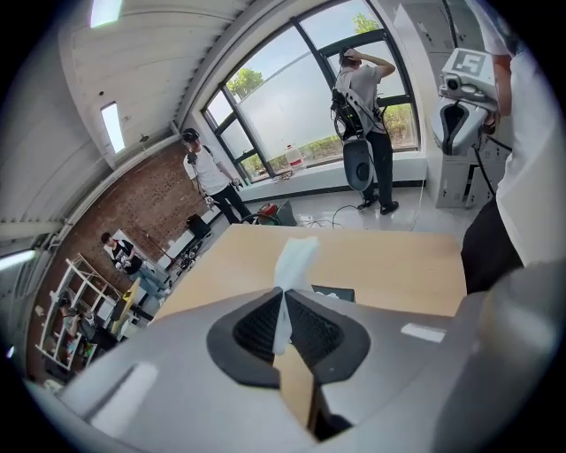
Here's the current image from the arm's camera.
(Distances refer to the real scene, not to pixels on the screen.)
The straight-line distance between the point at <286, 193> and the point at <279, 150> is 82 centimeters.
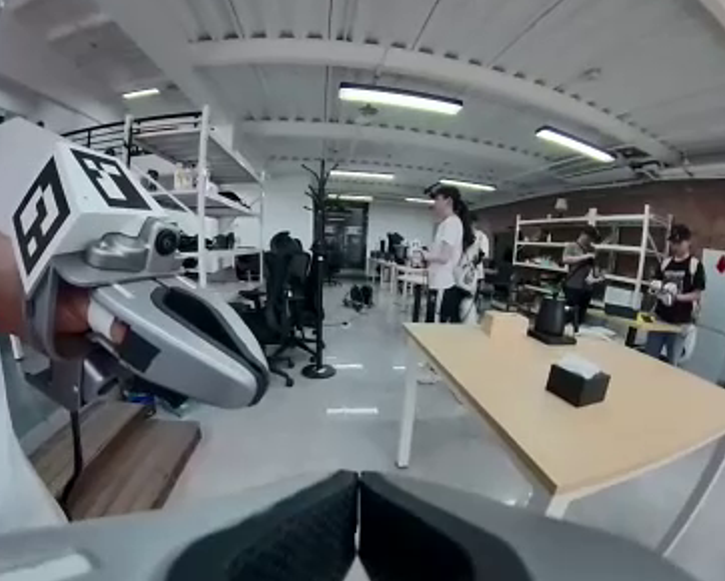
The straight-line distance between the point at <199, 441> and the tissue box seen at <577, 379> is 178 centimeters.
